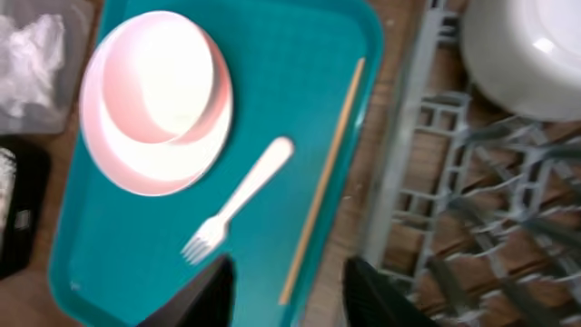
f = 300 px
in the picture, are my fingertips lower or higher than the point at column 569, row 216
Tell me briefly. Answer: The fingertips are lower in the picture.
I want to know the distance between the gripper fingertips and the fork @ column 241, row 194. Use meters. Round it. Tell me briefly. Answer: About 0.20 m from the fork @ column 241, row 194.
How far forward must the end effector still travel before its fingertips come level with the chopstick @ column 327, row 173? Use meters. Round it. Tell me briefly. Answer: Around 0.17 m to go.
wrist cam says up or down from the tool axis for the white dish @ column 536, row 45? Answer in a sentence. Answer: Move up in the image.
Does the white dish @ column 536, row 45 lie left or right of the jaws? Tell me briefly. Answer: Hmm, right.
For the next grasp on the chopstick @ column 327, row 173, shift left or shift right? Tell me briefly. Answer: Looks like right.
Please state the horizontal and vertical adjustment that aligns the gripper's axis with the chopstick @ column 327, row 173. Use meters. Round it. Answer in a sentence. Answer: It's 0.03 m right and 0.05 m down.
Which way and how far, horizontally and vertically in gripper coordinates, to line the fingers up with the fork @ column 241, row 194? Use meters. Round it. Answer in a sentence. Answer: It's 0.05 m left and 0.08 m down in the gripper's frame.
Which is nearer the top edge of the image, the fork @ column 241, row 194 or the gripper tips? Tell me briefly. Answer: The fork @ column 241, row 194 is closer to the top edge than the gripper tips.
